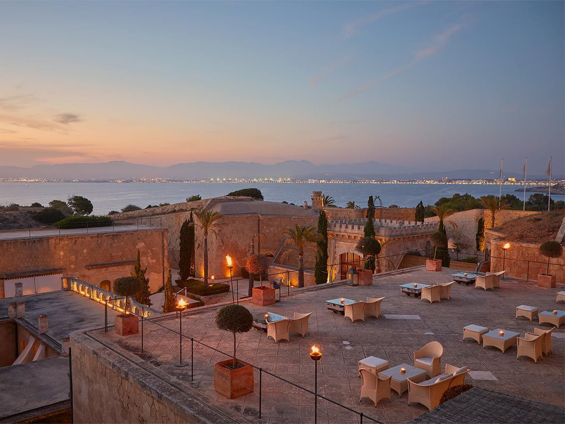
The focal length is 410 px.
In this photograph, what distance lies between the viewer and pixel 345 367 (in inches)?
360

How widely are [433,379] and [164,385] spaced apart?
5.11m

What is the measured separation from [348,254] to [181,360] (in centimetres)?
2156

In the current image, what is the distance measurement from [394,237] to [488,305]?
14.3 metres

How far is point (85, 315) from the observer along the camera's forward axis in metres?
17.4

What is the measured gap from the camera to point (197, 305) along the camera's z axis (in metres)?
25.6

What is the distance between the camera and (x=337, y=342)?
1073 centimetres

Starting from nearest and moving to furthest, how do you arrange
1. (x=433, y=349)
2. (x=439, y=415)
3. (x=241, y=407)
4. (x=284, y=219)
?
(x=439, y=415) → (x=241, y=407) → (x=433, y=349) → (x=284, y=219)

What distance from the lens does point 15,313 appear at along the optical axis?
17281mm

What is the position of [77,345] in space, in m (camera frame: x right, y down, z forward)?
(-5.27, 3.43, 10.66)

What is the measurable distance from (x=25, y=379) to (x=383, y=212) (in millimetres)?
40428

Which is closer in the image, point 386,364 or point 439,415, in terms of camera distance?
point 439,415

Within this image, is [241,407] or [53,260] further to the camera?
[53,260]

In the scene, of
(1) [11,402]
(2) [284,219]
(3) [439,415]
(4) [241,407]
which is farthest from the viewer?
(2) [284,219]

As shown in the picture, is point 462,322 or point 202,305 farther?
point 202,305

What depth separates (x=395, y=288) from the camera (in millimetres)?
16719

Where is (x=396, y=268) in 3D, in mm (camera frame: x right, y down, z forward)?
(8034, 3992, 29094)

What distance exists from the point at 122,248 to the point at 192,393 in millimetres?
22828

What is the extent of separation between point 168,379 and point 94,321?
31.4 ft

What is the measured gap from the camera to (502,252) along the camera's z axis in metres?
24.0

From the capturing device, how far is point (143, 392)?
8.17m

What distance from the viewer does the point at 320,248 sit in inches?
1158

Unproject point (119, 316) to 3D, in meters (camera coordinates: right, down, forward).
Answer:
(-4.36, 2.80, 11.07)
